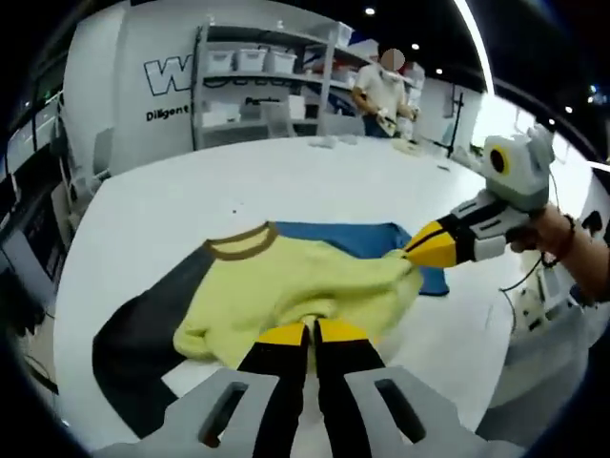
Query: distance from the white table seen at (191, 200) to the surface at (173, 91) in centimetres? Leave out the unit.
Result: 218.5
Query: I want to know how far the collar seen at (238, 241) is from the camera. (Unit: centimetres) Leave out the unit.
Result: 33.7
Query: Give me the range from the camera to the white table seen at (191, 200). (Unit: centimetres) Leave out the unit.
Result: 43.6
Query: So is the surface at (173, 91) further from the camera than 300 centimetres, would you say?
Result: no
Query: Quick sanity check: the surface at (449, 327) more than 10 centimetres out from the camera?
Result: yes
Query: The surface at (455, 307) and the surface at (318, 85): which one is nearer to the camera?
Result: surface at (455, 307)
Query: Tell me the distance from the viewpoint to the surface at (191, 378). (Unit: centimetres) Leave out the unit.
Result: 15.0
Query: What is the depth value of the surface at (240, 296) in centimetres? Leave out the unit.
Result: 25.3
